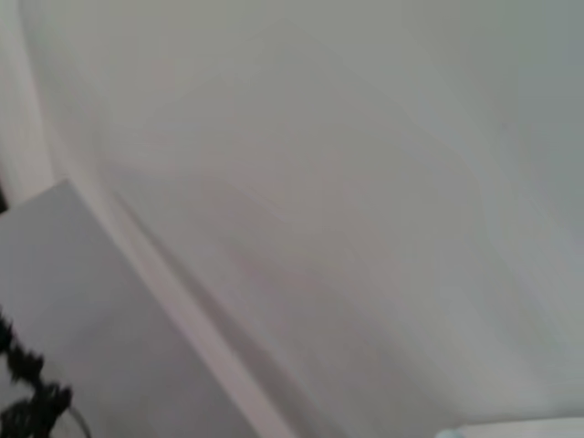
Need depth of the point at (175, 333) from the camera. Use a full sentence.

The point at (175, 333) has a depth from the camera of 1.347 meters.

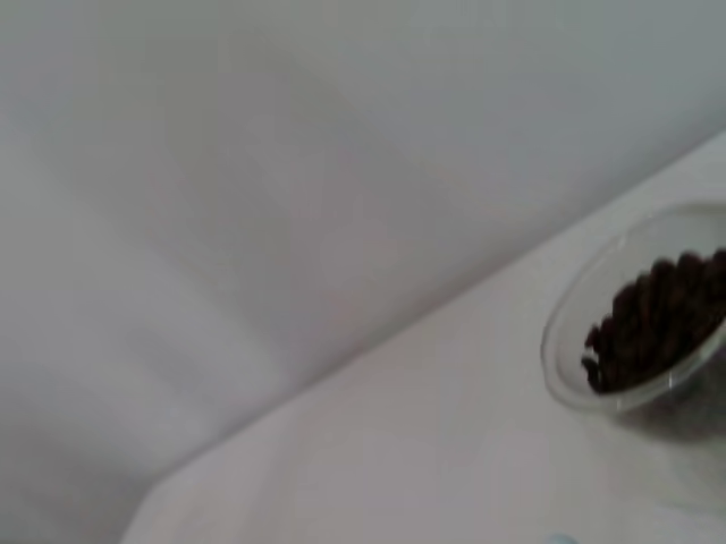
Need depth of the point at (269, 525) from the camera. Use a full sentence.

The point at (269, 525) has a depth from the camera of 0.559 meters.

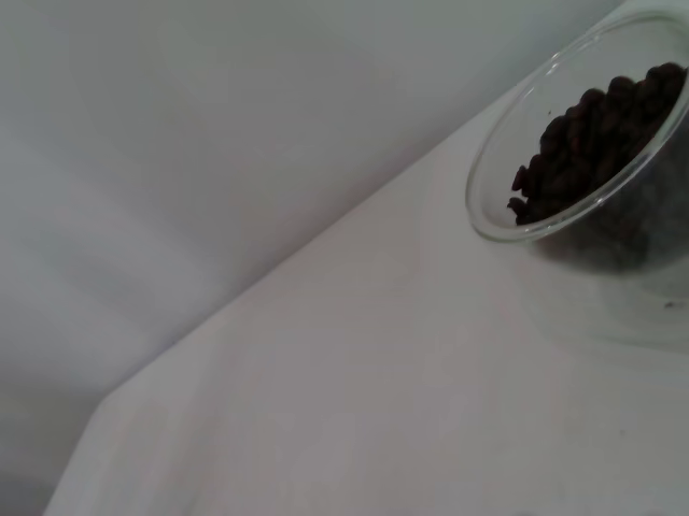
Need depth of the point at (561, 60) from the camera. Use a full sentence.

The point at (561, 60) has a depth from the camera of 0.229 meters.

